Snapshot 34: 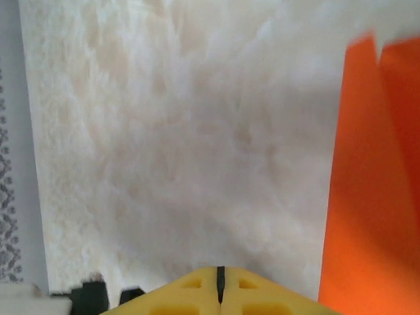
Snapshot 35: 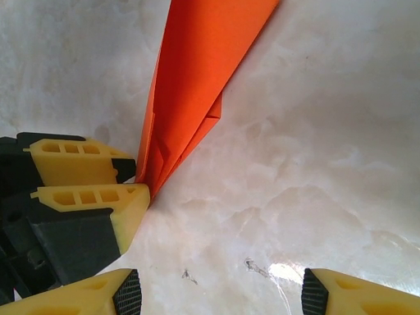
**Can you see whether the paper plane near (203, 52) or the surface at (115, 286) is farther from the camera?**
The paper plane near (203, 52) sits farther back.

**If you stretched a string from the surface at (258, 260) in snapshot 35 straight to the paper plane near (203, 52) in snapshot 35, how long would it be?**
Straight line: 10.7 cm.

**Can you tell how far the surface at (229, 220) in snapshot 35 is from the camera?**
Roughly 17.0 cm.

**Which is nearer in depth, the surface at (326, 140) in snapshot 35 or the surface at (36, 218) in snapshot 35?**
The surface at (326, 140) in snapshot 35 is in front.

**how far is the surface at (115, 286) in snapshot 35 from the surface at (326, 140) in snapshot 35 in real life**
It comes to 9.4 cm.

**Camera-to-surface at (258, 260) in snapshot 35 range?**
Depth: 15.9 cm.

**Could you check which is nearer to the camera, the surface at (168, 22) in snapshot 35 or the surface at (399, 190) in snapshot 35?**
The surface at (399, 190) in snapshot 35 is in front.

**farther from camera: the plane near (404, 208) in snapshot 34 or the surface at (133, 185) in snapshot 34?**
The surface at (133, 185) in snapshot 34.

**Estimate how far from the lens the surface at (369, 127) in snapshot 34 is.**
The camera is 12.7 cm from the surface at (369, 127) in snapshot 34.

